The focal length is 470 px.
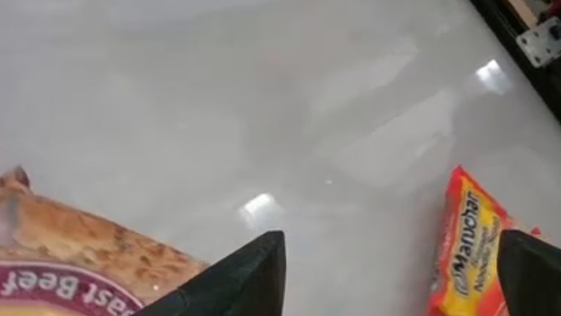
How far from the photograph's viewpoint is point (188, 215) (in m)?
0.289

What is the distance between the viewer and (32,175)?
26.2 cm

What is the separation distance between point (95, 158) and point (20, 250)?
0.095 m

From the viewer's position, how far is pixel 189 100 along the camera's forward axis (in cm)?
32.9

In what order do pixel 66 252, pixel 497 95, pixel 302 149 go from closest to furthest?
1. pixel 66 252
2. pixel 302 149
3. pixel 497 95

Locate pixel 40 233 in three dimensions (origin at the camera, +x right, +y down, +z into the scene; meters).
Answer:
(-0.095, 0.031, 0.200)

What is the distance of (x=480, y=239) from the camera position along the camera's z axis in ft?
1.118

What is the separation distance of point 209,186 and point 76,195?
0.074m

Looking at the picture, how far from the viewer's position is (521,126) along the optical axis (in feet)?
1.719

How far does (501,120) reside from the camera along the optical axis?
509 mm

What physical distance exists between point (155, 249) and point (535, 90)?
0.561 metres

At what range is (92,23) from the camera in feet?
1.062

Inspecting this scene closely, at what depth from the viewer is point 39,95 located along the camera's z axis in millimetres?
285

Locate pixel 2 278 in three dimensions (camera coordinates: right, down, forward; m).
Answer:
(-0.101, 0.045, 0.185)

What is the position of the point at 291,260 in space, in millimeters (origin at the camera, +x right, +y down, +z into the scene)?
(8, 68, 304)

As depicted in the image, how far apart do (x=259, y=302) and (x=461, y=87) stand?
47.5 cm

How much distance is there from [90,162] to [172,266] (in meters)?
0.097

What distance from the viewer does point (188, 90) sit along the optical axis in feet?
1.089

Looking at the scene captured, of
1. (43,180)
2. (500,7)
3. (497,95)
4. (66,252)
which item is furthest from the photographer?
(500,7)

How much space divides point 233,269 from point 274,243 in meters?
0.016

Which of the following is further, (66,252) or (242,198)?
(242,198)

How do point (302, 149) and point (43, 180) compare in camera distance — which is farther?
point (302, 149)

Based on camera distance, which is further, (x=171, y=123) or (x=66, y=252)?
(x=171, y=123)
